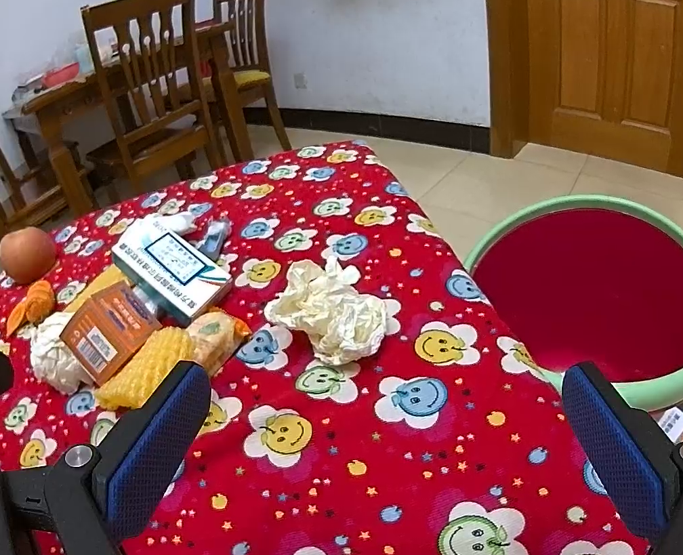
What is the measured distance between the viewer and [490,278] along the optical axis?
15.30 inches

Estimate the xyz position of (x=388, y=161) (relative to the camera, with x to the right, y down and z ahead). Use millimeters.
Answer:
(203, -509, 1791)

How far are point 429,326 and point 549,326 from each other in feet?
0.92

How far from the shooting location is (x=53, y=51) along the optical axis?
1.69m

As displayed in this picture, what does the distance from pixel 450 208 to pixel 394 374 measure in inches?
50.23

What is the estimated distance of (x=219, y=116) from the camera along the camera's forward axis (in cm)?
157.5

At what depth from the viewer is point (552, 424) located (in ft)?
0.59

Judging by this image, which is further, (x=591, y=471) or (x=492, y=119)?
(x=492, y=119)

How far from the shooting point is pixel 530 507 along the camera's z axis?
153mm

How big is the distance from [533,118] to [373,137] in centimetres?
79.9

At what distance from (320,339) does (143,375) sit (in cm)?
10.6

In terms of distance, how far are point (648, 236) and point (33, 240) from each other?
26.70 inches

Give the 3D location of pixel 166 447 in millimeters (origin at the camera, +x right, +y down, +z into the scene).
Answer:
(-42, 40, 87)

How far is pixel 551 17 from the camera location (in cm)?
129.6

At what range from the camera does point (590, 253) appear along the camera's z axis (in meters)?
0.39

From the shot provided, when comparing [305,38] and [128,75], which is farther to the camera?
[305,38]

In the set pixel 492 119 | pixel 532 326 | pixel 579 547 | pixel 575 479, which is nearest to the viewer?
pixel 579 547

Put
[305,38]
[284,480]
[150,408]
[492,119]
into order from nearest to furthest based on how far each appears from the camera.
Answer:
[150,408] → [284,480] → [492,119] → [305,38]

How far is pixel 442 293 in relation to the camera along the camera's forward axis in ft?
0.90

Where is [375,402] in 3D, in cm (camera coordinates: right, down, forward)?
(1.7, 6.8, 22.0)

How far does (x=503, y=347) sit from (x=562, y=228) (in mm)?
224

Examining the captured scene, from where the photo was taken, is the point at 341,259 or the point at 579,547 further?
the point at 341,259

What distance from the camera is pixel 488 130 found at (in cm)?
162.3
